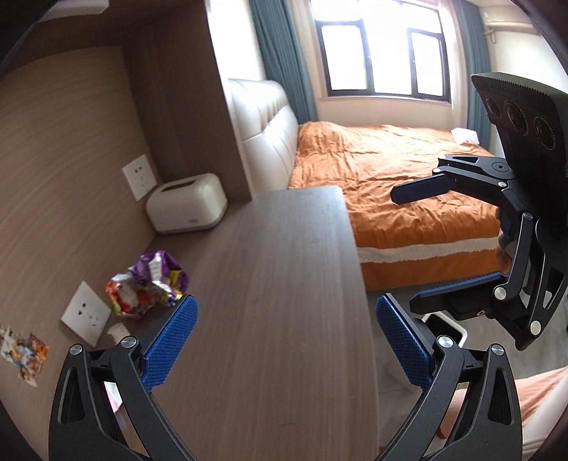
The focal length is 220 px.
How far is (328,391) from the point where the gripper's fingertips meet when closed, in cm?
13.8

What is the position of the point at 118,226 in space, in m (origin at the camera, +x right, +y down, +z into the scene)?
(-0.331, -0.021, 0.343)

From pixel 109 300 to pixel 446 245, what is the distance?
3.684 feet

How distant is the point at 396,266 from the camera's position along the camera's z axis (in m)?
0.861

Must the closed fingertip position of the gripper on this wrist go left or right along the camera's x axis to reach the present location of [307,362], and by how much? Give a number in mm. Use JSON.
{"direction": "right", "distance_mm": 26}

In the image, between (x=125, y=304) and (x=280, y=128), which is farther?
(x=280, y=128)

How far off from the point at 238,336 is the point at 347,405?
0.151 metres

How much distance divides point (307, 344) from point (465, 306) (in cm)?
18.4

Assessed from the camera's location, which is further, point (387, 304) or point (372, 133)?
point (372, 133)

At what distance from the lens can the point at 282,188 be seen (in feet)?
2.852

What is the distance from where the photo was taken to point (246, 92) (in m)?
0.691

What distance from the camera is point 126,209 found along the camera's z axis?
367 mm

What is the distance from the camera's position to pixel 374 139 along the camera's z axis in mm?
1599

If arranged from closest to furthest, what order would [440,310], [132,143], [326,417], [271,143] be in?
[440,310], [326,417], [132,143], [271,143]

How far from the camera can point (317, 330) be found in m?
0.237

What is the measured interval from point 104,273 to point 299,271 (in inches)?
13.97

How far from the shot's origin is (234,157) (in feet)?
1.446

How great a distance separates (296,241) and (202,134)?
0.302 m

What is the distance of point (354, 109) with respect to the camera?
81.56 inches

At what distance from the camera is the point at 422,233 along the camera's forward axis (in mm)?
751

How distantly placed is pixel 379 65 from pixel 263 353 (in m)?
2.828

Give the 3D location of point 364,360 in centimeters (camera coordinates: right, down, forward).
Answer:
(8.6, 13.2, 19.6)

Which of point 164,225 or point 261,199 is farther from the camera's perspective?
point 261,199

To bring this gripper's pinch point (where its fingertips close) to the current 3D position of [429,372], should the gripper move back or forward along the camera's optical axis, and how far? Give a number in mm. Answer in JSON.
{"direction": "back", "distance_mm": 76}

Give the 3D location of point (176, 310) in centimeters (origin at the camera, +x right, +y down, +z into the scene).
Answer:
(-5.2, 3.5, 9.1)

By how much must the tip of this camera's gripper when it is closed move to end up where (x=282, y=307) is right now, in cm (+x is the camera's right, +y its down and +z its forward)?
(-0.2, 5.6, 13.9)

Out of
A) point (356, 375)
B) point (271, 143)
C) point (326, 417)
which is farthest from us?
point (271, 143)
